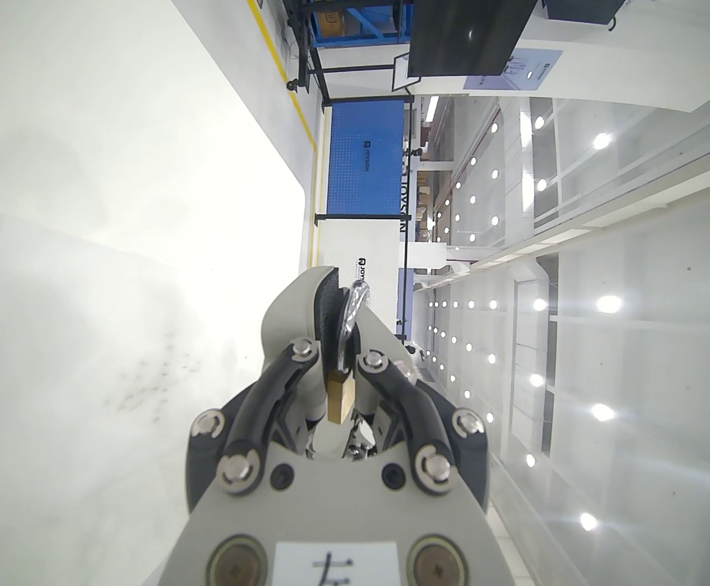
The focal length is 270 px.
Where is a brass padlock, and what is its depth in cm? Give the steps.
Position in the image: (341, 385)
Endpoints: (341, 373), (341, 424)
Span in pixels = 424 - 373 = 51 px
Physical span ≈ 2.3 cm
Depth = focal length * physical span / span in pixels = 270 * 2.3 / 51 = 12.2 cm
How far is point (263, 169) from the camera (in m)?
0.45
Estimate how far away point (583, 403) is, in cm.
356.6
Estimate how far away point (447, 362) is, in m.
7.00
